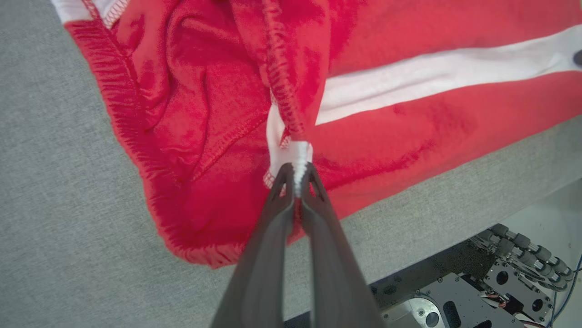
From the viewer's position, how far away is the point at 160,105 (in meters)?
0.118

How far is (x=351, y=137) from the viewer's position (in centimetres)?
13.5

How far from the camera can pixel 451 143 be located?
0.137 m

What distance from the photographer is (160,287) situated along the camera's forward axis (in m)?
0.142

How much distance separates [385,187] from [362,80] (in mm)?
69

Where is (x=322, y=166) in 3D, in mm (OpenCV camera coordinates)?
(19, 6, 138)

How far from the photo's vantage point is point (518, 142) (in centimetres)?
15.7

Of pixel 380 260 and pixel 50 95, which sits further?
pixel 380 260

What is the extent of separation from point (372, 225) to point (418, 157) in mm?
55

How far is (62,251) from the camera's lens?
0.131 metres

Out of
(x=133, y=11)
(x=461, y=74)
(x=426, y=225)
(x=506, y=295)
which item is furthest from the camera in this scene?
(x=506, y=295)

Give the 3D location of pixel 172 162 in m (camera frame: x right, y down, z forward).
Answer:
(-0.066, 0.003, 0.122)

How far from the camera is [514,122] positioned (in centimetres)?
14.1

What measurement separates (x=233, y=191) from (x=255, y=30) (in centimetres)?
8.9

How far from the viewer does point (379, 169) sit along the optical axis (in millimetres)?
139

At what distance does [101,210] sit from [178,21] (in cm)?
11.8

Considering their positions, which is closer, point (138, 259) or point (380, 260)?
point (138, 259)

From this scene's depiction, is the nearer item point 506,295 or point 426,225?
point 426,225

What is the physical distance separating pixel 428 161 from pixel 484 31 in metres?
0.078

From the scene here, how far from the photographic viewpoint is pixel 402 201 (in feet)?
0.501

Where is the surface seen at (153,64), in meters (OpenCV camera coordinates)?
(-0.068, -0.046, 0.108)

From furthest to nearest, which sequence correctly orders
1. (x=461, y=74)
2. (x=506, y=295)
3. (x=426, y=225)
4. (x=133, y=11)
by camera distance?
(x=506, y=295) → (x=426, y=225) → (x=461, y=74) → (x=133, y=11)

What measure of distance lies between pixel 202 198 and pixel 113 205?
0.175 feet
